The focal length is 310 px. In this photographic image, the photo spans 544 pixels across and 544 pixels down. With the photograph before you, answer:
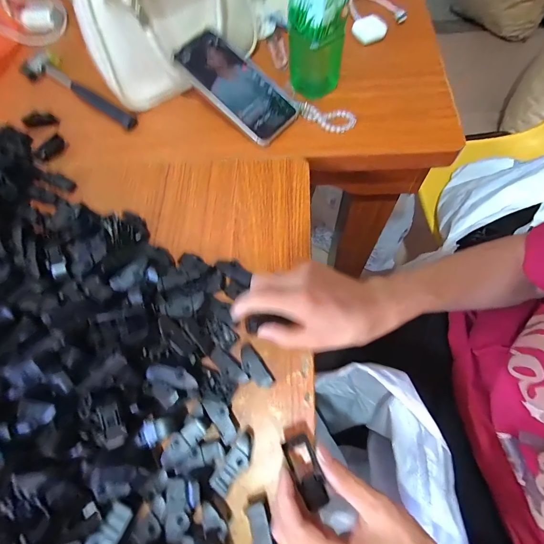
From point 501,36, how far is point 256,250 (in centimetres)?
160.6

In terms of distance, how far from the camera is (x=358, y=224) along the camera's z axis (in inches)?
24.19

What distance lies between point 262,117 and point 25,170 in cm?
32.5

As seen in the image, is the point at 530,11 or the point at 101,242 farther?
the point at 530,11

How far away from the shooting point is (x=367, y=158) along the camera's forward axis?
1.342 feet

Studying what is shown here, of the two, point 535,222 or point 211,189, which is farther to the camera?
point 535,222

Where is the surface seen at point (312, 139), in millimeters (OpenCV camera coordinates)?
(55, -178, 417)

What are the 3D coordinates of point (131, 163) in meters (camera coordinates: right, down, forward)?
(-0.195, -0.151, 0.432)

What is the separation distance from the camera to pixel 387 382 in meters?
0.318

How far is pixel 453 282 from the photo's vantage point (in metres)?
0.294

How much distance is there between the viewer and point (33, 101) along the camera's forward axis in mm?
484

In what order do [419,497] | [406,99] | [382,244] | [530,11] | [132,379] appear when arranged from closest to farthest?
[132,379] < [419,497] < [406,99] < [382,244] < [530,11]

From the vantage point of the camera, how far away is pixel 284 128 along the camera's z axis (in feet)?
1.380

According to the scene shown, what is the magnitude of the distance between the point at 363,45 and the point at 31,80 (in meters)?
0.523

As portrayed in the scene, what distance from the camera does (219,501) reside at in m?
0.255

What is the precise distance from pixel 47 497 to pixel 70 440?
39 mm

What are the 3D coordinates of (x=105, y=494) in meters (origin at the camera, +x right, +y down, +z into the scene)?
(-0.133, 0.177, 0.248)

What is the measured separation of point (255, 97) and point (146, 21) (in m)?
0.145

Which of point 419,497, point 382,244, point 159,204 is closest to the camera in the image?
point 419,497

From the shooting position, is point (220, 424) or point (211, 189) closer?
point (220, 424)

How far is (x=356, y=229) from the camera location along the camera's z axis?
62.8 centimetres

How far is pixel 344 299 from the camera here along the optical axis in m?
0.260

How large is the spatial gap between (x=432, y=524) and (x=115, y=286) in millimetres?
383
